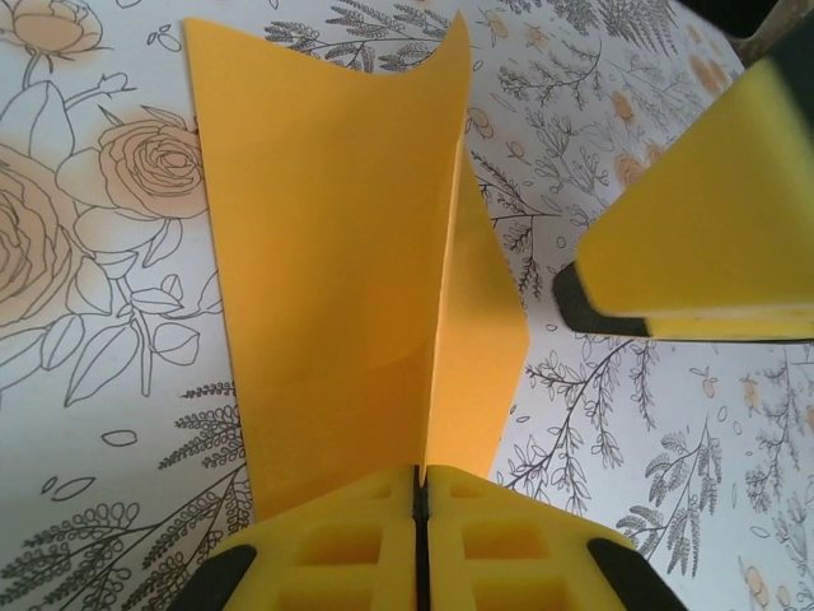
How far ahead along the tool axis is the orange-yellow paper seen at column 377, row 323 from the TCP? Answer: around 4.4 cm
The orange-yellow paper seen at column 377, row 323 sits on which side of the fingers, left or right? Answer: left
